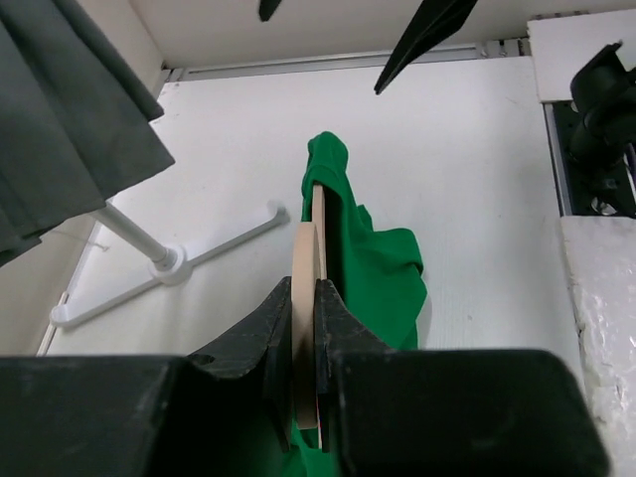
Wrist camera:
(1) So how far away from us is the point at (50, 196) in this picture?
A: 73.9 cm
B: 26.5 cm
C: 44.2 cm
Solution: B
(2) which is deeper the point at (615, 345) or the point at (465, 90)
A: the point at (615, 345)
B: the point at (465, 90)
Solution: B
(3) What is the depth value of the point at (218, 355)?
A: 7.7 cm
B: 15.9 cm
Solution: A
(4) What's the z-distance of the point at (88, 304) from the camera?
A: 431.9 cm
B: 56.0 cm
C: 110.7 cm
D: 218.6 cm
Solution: B
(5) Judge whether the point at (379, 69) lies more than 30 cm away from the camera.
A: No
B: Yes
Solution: B
